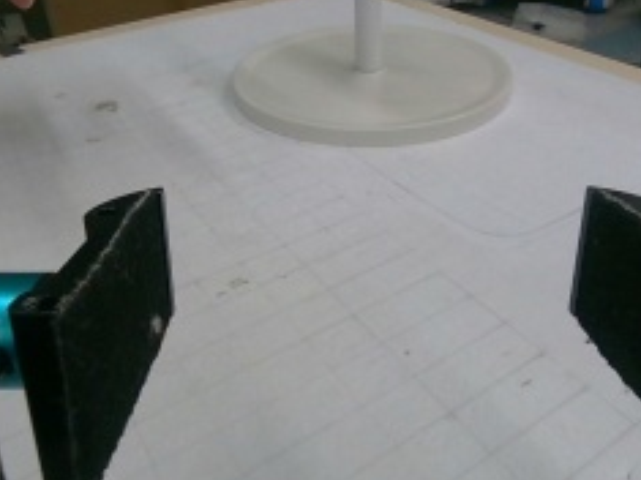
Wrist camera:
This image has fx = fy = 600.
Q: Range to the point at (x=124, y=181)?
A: 13.7 inches
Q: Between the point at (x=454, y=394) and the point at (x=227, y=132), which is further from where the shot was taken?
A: the point at (x=227, y=132)
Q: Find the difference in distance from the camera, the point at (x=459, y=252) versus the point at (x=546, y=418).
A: 2.9 inches
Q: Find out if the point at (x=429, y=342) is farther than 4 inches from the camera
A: yep
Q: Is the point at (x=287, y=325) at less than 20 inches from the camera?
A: yep
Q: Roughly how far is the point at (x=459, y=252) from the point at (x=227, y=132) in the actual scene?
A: 7.4 inches
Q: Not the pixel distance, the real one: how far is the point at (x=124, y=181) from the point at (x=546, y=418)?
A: 10.1 inches
